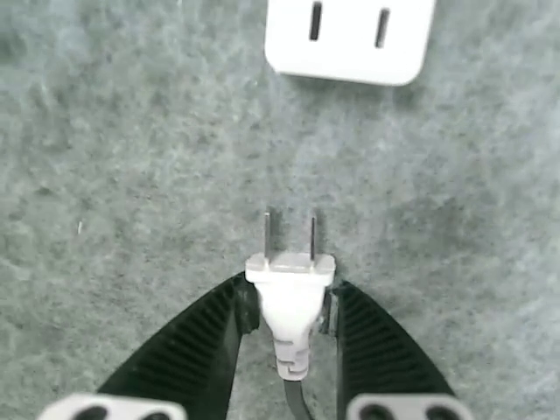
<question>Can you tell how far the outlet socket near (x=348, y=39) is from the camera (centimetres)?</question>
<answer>That's 7.4 centimetres.</answer>
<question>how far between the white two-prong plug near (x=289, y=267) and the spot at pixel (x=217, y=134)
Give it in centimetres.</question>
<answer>I get 4.1 centimetres.</answer>
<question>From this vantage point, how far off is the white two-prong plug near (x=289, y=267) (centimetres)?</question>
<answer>I'd estimate 11.2 centimetres.</answer>
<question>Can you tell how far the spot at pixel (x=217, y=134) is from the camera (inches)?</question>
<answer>Approximately 4.0 inches.</answer>
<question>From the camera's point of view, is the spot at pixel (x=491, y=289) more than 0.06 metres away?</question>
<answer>Yes.</answer>
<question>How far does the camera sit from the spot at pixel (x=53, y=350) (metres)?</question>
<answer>Maybe 0.140 metres.</answer>
